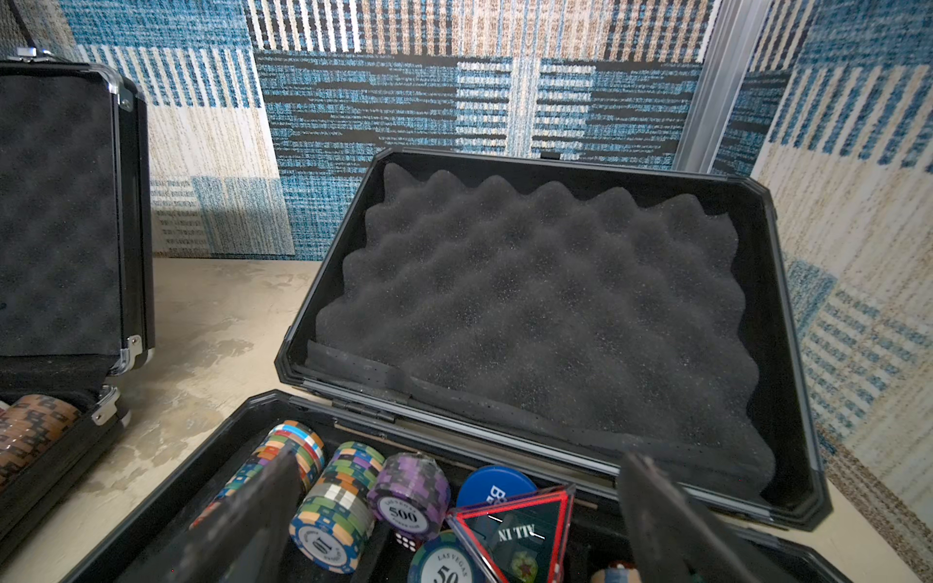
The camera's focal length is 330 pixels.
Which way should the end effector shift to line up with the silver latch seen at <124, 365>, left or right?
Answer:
Left
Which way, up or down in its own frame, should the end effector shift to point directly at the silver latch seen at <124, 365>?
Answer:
Down
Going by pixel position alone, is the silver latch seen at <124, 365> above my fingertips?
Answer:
Yes
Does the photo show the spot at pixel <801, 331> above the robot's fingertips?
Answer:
Yes
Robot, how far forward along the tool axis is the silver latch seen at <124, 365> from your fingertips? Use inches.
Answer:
5.1 in
